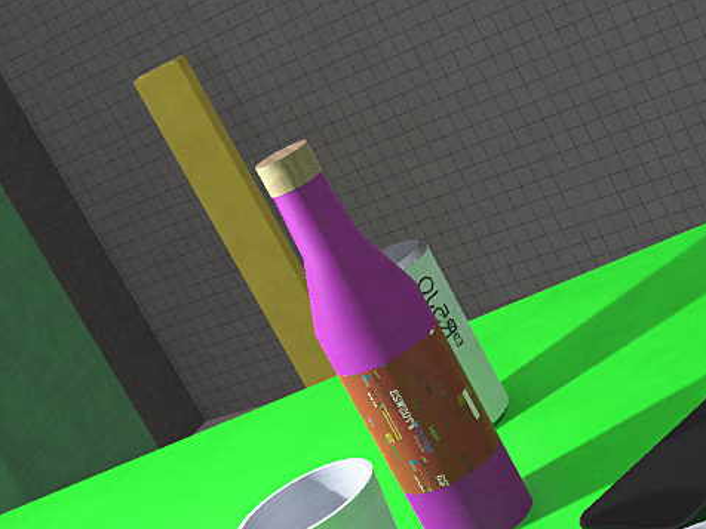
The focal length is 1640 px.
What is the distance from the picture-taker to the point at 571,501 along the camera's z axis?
2.830ft

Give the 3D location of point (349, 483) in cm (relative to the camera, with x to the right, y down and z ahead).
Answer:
(-0.2, 10.8, 81.0)

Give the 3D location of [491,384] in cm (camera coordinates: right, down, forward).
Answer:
(8.6, 7.5, 101.7)

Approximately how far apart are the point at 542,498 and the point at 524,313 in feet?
1.066

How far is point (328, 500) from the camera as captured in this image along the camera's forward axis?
32.18 inches

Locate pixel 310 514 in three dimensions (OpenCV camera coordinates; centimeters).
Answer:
(-2.1, 12.5, 81.9)

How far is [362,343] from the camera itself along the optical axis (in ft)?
2.751

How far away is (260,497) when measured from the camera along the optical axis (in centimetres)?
111.7

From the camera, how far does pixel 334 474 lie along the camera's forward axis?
813 millimetres

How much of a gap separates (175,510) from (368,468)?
1.414 ft

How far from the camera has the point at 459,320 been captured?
1008mm

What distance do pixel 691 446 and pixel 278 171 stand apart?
0.828ft

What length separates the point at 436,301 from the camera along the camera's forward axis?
99.7cm

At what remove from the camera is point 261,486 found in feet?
3.724

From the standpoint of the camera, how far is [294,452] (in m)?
1.167
